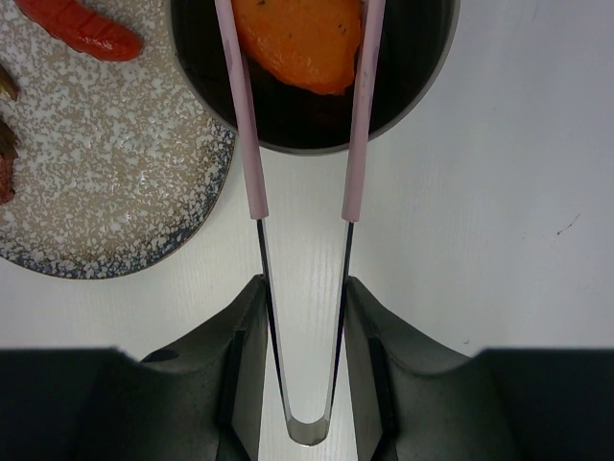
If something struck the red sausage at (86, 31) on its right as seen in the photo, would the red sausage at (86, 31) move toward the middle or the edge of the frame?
the edge

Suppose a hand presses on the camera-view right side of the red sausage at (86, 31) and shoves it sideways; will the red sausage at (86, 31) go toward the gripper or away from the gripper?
away from the gripper

